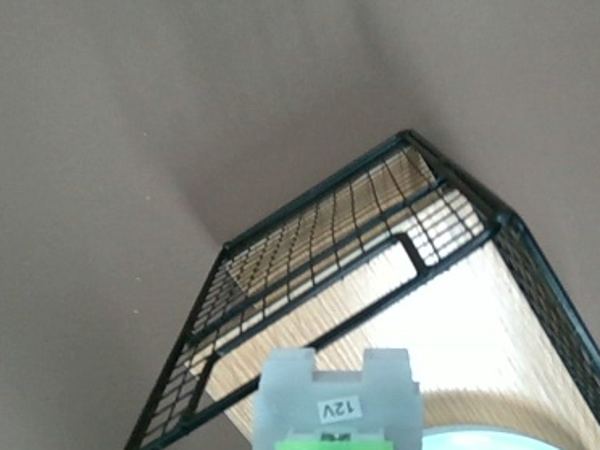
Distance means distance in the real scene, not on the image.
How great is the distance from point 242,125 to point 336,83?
0.226 ft

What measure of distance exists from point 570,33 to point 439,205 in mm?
230

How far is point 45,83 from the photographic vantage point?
435mm

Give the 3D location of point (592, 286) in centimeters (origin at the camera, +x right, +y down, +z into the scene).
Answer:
(22.4, 4.6, 45.3)

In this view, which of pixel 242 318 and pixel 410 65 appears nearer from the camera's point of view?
pixel 242 318

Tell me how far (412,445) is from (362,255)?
4.95 inches

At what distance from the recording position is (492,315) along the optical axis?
0.292 meters

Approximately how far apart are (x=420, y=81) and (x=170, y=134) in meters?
0.172

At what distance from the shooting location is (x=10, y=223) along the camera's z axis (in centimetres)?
45.8

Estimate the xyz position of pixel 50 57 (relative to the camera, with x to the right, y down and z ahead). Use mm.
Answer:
(-157, -106, 431)

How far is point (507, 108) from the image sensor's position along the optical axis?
0.426 metres

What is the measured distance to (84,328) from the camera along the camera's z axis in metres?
0.476

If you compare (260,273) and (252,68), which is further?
(252,68)

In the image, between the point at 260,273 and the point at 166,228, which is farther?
the point at 166,228

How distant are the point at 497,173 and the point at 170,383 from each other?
272 millimetres

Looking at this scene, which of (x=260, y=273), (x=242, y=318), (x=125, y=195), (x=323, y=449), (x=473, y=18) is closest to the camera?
(x=323, y=449)

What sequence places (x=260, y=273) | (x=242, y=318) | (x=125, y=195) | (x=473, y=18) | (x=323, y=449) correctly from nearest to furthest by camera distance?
1. (x=323, y=449)
2. (x=242, y=318)
3. (x=260, y=273)
4. (x=473, y=18)
5. (x=125, y=195)

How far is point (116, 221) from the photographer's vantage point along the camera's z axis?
0.455 meters

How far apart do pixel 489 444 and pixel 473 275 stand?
88mm

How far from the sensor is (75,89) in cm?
43.5

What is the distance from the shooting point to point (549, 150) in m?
0.431

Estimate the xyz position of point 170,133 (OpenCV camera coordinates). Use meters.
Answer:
(-0.085, -0.061, 0.439)

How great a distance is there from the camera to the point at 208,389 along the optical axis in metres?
0.302
